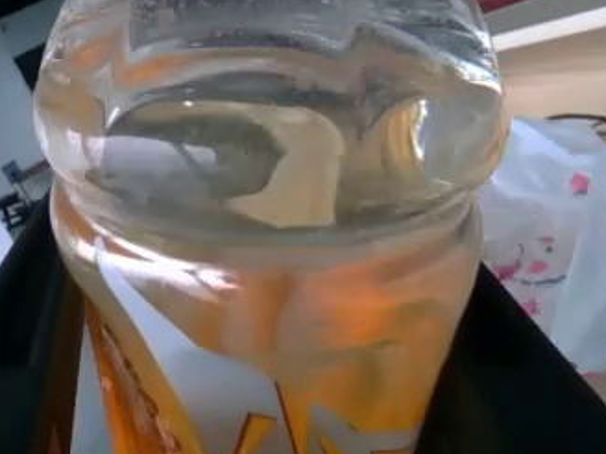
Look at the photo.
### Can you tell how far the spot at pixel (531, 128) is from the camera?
About 21.8 in

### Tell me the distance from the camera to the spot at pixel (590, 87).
About 30.5 in

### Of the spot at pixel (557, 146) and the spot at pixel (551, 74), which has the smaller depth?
The spot at pixel (557, 146)

